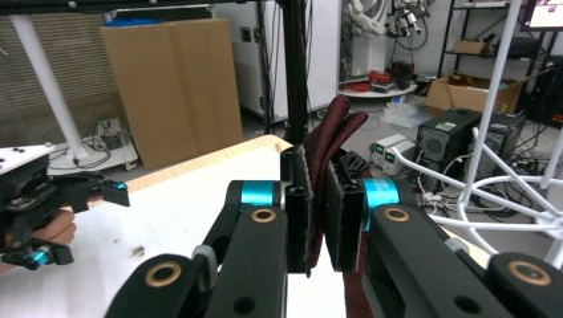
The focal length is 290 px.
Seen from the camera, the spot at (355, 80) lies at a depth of 2965 millimeters.
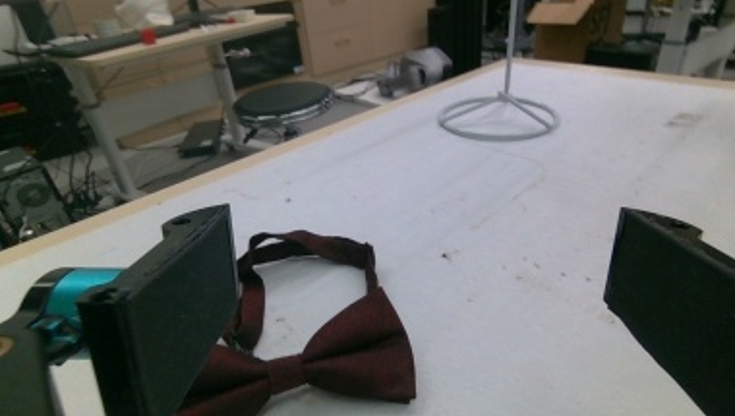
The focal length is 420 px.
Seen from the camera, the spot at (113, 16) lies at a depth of 2021 millimeters.
